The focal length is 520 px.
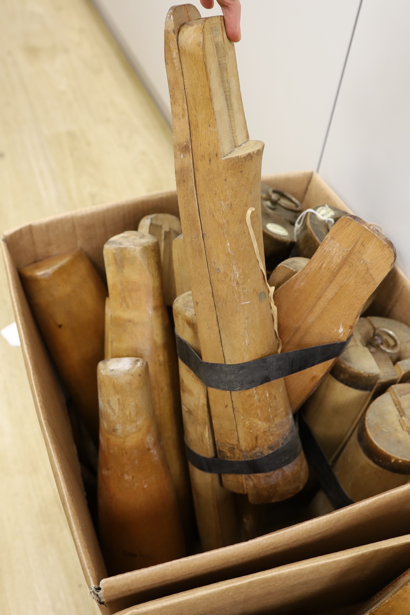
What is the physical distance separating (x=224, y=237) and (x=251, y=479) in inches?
11.0

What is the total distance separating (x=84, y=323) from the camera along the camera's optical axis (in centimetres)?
72

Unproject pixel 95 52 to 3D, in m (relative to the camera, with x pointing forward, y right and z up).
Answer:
(1.76, -0.37, 0.85)

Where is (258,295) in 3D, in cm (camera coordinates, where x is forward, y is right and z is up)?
(52, 5, 1)

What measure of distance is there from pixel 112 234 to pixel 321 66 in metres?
0.40

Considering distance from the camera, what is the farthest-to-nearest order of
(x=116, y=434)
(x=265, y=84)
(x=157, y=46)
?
(x=157, y=46) → (x=265, y=84) → (x=116, y=434)

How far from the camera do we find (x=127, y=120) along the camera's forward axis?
4.98ft

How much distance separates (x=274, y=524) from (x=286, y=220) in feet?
1.43

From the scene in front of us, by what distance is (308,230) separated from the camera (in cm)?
67

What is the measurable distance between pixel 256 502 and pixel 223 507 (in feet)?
0.22

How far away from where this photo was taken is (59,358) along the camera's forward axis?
0.73 meters

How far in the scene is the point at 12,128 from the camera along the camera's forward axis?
1481 millimetres

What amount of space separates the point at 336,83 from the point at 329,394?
0.45 meters

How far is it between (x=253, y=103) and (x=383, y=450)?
2.35 feet

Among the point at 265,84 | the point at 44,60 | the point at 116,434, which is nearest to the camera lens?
the point at 116,434

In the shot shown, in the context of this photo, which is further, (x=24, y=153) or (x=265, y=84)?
(x=24, y=153)

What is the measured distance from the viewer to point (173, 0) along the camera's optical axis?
121 centimetres

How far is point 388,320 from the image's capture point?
0.69 metres

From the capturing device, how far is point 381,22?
0.65 m

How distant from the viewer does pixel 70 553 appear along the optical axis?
778 millimetres

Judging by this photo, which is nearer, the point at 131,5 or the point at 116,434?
the point at 116,434

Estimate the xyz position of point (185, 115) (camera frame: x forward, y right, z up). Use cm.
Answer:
(46, -2, 17)
